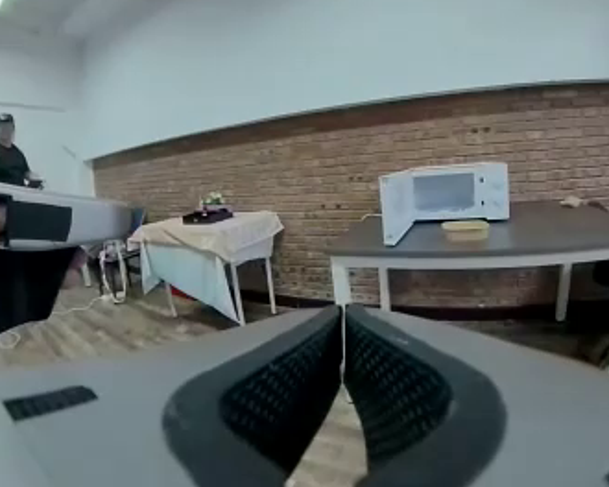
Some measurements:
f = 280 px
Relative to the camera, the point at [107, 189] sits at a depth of 3.124 m.
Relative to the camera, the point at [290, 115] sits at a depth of 1.651 m.
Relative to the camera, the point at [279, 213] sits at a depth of 1.994 m.
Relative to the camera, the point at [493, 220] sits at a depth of 1.022 m.
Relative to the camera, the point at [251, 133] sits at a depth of 1.927 m.
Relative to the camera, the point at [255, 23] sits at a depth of 1.538 m.
